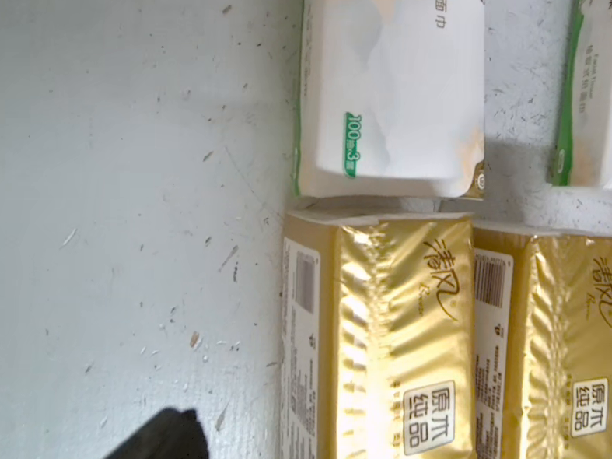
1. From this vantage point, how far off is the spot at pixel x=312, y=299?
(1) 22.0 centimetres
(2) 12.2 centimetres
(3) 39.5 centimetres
(1) 22.0 centimetres
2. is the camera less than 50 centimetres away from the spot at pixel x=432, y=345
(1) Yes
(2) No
(1) Yes
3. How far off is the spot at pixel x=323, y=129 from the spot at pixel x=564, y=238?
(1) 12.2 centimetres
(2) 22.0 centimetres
(1) 12.2 centimetres
